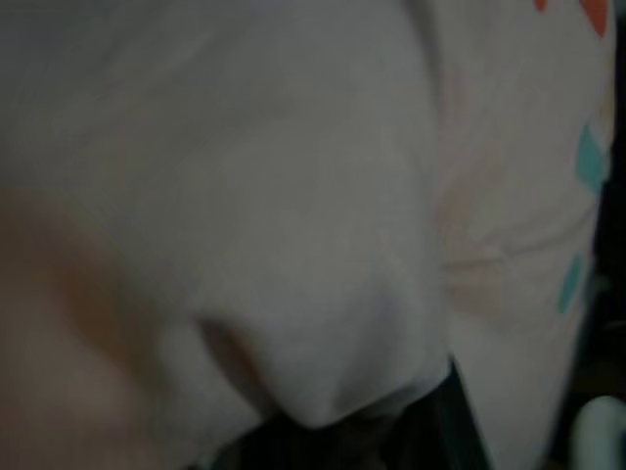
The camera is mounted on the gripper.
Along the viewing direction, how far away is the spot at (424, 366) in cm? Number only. 6.2
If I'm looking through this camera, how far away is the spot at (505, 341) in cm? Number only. 10.0
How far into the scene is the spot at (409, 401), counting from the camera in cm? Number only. 6.7
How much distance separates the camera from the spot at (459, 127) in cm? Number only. 8.8
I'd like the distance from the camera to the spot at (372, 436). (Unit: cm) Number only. 6.8
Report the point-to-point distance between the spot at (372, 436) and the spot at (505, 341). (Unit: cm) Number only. 5.1
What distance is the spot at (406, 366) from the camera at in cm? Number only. 6.2
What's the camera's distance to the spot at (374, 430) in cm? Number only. 6.9
